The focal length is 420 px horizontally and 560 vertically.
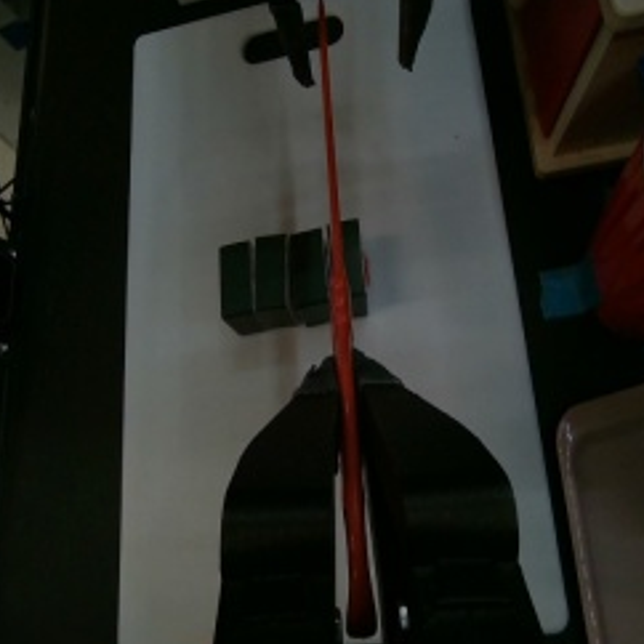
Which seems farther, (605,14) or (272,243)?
(272,243)

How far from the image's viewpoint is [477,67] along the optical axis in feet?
1.028

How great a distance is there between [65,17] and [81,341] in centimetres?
25.0

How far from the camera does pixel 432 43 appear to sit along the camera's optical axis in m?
0.324

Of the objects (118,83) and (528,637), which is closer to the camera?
(528,637)

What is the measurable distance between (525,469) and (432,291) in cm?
10.2

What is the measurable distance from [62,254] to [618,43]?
1.288ft

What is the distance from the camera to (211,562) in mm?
272

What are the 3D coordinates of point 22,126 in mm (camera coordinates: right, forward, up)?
(-275, 381, 134)

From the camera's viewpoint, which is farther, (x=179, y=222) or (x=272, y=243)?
(x=179, y=222)

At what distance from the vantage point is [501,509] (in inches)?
2.80

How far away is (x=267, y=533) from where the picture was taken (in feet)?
0.229

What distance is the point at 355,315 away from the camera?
286 millimetres

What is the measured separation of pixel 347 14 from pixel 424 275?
0.182 metres

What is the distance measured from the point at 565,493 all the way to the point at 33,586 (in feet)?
1.176

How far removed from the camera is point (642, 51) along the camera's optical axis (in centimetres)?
20.5

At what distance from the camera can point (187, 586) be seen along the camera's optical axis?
272 mm

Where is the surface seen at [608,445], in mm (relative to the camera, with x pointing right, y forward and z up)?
(174, 248, -56)

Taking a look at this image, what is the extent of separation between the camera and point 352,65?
332 mm

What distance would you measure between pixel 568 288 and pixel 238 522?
0.886 feet

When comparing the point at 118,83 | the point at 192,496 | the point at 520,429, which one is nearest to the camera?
the point at 520,429

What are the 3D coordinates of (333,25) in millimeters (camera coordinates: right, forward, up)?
(10, 343, 183)

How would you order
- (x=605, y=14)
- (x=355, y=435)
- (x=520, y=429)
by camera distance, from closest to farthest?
(x=355, y=435), (x=605, y=14), (x=520, y=429)
